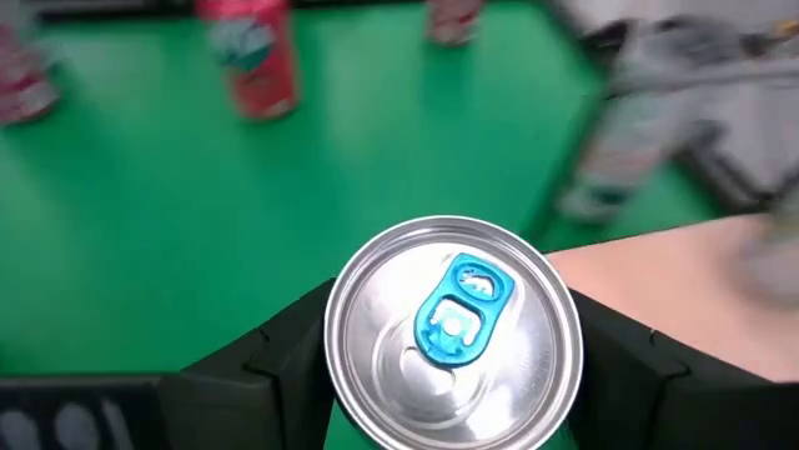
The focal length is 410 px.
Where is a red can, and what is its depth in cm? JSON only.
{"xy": [251, 39], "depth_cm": 33.1}
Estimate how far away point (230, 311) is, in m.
0.282
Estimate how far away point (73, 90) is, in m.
0.420
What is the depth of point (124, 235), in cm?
31.8
